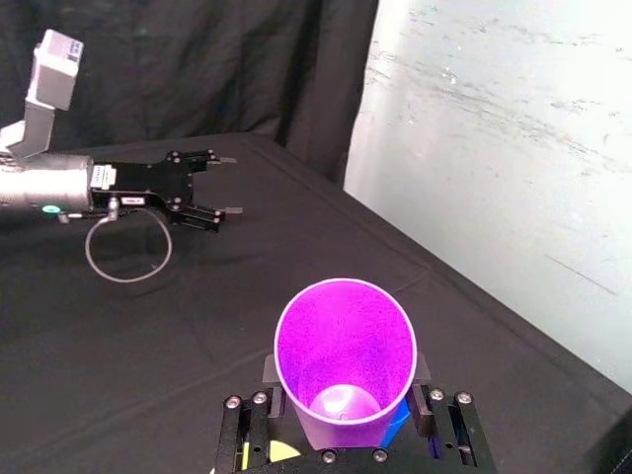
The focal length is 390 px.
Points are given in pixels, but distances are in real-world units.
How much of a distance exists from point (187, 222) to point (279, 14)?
555 millimetres

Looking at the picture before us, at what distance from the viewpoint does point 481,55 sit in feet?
2.34

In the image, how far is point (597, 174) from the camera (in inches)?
23.56

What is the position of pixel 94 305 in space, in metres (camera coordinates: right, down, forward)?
(-0.244, 0.067, 0.418)

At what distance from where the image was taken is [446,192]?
854 mm

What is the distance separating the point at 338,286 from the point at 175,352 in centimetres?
27.3

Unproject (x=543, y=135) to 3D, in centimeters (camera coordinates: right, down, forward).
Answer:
(37.8, -18.2, 65.2)

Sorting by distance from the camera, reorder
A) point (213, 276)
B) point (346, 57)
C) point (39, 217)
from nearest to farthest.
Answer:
point (213, 276)
point (39, 217)
point (346, 57)

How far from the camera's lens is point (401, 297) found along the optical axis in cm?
48.6

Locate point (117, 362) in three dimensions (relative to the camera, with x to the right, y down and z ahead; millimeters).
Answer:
(-191, 113, 363)

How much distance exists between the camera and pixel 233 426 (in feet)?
0.47

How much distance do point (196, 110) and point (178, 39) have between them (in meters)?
0.14

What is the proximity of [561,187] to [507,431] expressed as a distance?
463mm

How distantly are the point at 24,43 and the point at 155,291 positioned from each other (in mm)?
509

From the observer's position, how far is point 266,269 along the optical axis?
50.3 cm

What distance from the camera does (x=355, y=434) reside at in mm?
152

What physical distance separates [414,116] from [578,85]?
0.34 m

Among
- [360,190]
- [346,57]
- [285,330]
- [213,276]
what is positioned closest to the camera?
[285,330]

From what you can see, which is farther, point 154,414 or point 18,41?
point 18,41

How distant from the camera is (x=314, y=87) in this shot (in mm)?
882

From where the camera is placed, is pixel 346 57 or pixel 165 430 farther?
pixel 346 57

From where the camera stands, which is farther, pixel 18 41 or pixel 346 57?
pixel 346 57

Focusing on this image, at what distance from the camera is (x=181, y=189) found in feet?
1.34
